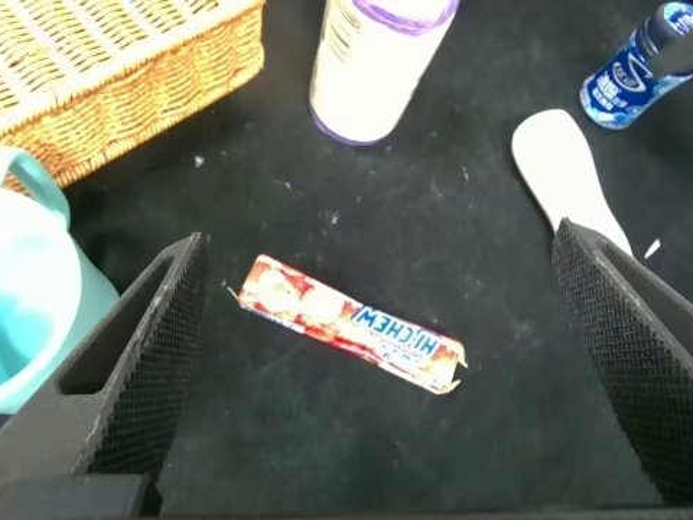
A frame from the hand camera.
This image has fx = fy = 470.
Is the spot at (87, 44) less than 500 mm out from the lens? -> yes
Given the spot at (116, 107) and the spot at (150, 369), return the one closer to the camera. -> the spot at (150, 369)
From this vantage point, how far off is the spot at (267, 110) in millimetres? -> 307 mm
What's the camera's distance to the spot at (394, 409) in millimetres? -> 260 mm
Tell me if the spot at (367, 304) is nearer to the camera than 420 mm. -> yes
